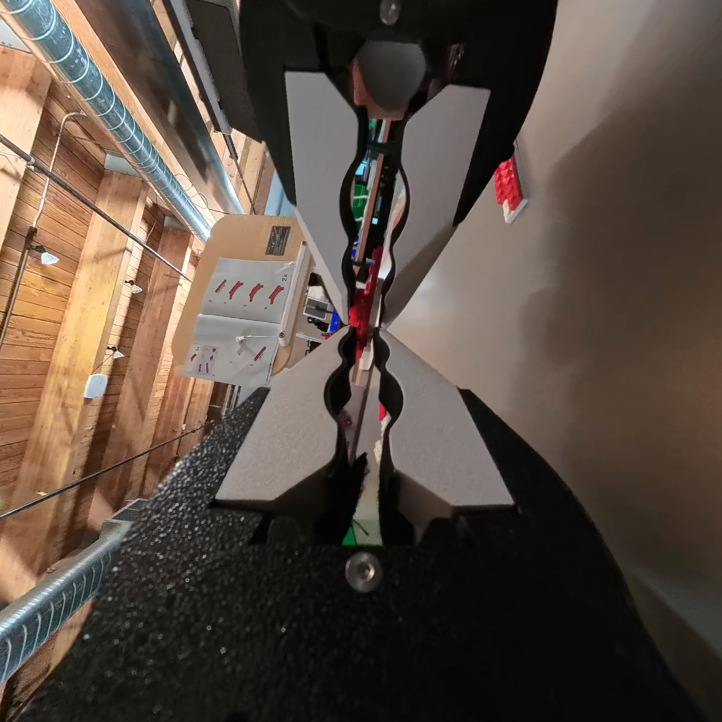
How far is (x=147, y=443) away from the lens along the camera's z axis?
4.595 metres

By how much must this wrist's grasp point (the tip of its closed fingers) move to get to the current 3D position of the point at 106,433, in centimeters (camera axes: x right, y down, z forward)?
(-341.2, 98.0, 390.5)

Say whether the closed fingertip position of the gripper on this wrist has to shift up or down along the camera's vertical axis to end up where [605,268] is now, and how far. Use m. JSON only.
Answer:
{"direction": "up", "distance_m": 0.019}

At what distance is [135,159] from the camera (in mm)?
2547

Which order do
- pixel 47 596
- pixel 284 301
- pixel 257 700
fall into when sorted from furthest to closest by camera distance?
pixel 47 596, pixel 284 301, pixel 257 700

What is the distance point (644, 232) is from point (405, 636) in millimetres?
132

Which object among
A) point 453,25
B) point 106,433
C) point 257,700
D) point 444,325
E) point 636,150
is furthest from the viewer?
point 106,433

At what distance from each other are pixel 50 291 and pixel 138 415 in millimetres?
1988

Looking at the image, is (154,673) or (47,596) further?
(47,596)

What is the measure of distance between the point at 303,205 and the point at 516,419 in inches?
5.23

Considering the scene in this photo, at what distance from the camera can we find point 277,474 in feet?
0.227

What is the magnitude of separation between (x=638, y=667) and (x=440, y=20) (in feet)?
0.475

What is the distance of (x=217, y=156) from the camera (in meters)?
3.360

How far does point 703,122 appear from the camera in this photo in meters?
0.089

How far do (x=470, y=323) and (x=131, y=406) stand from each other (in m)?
5.196

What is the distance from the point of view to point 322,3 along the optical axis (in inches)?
3.33

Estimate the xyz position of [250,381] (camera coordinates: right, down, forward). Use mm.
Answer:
(-196, 36, 538)

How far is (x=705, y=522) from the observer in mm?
71

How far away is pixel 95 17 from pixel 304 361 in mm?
3505

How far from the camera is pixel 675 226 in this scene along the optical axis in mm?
91

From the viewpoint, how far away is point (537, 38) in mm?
86

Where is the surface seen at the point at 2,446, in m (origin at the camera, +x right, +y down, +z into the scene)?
(-3.177, 0.760, 2.681)

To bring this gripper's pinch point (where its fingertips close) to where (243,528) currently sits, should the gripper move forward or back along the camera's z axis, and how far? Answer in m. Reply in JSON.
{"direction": "back", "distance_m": 0.093}

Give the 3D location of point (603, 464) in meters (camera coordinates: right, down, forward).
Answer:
(0.078, 0.033, 0.097)

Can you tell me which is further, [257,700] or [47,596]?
[47,596]

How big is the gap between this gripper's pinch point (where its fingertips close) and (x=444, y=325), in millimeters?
122

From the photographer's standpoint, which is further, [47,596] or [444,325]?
[47,596]
